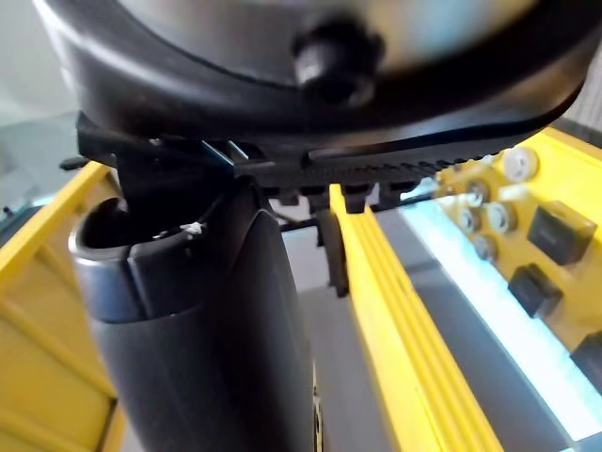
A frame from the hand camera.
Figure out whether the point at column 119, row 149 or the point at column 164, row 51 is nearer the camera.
the point at column 164, row 51
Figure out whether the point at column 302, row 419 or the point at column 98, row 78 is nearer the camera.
the point at column 98, row 78
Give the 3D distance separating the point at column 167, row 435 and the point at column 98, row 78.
7.2 cm
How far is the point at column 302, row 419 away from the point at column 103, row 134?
8.9 cm
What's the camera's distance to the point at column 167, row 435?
6.1 cm
